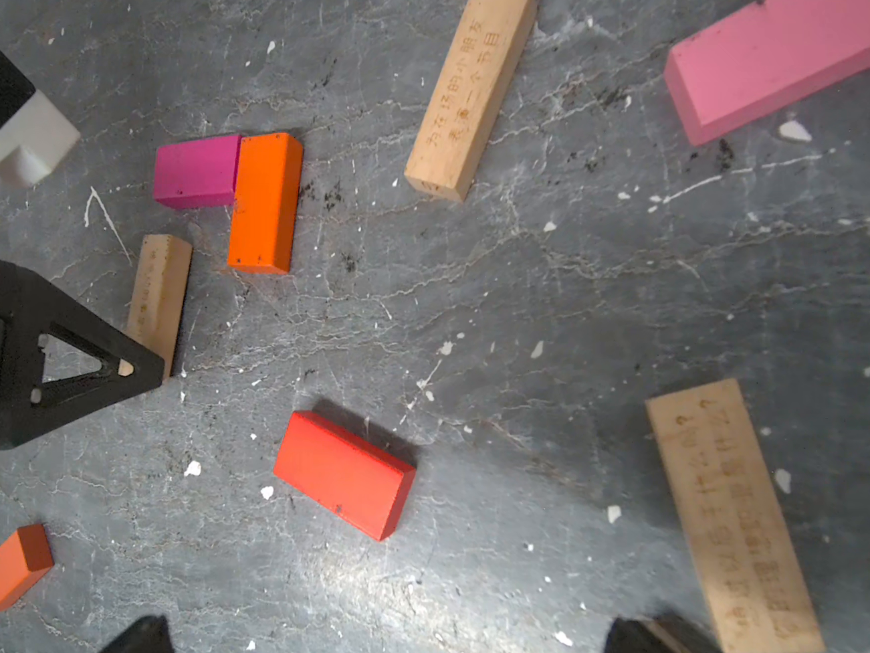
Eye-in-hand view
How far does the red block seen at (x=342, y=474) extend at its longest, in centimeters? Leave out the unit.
6.2
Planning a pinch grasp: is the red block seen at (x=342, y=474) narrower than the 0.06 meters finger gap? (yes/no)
Yes.
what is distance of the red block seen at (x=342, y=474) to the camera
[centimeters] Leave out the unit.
19.2
